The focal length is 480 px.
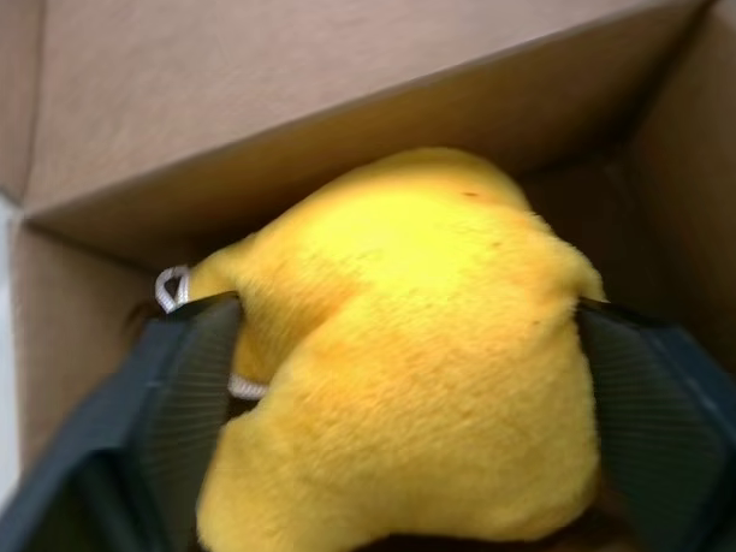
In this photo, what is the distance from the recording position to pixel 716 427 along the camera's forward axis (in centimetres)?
6.0

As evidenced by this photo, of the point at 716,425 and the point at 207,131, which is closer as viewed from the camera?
the point at 716,425

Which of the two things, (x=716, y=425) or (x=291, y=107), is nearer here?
(x=716, y=425)

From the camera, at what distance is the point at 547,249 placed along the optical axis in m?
0.085

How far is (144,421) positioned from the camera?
0.196 ft

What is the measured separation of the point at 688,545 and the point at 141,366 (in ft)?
0.266

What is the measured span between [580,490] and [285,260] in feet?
0.226

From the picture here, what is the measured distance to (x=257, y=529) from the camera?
0.089 meters

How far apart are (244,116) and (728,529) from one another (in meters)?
0.105

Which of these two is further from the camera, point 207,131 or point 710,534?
point 207,131

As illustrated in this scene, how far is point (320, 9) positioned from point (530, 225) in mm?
64

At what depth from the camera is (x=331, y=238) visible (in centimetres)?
9.4

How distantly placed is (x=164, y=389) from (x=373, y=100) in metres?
0.066

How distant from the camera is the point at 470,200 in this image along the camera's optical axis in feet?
0.310

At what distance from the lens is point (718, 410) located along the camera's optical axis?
0.062 metres

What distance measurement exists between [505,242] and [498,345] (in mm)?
19

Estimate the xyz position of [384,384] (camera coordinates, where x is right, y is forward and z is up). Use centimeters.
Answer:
(0.3, 8.1, -1.8)

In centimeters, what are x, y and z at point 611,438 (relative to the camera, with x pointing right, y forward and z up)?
(4.0, 7.7, -2.7)

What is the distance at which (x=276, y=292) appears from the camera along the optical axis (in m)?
0.096

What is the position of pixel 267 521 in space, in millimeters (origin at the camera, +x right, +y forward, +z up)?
(-19, 88, -46)

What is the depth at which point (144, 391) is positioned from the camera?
0.205 feet
